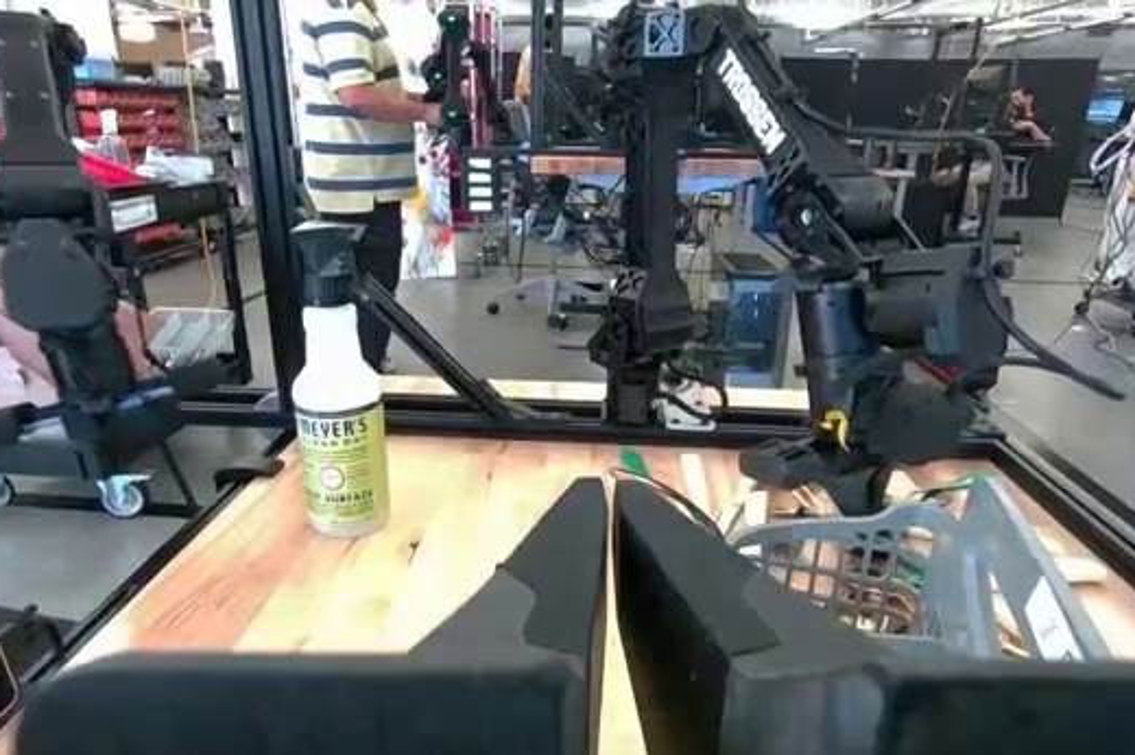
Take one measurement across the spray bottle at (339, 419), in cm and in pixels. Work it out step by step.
Physical span ≈ 24.4 cm
Edges: (315, 220), (353, 534)
Span in the image = √((353 - 315)² + (534 - 220)²) = 316 px
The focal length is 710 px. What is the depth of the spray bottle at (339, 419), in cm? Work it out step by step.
Depth = focal length × physical span / span in the image = 710 × 24.4 / 316 = 54.8 cm
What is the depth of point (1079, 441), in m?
2.499
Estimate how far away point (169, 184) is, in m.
2.037
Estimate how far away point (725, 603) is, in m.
0.067
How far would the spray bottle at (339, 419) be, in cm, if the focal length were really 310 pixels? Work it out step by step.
Depth = focal length × physical span / span in the image = 310 × 24.4 / 316 = 23.9 cm
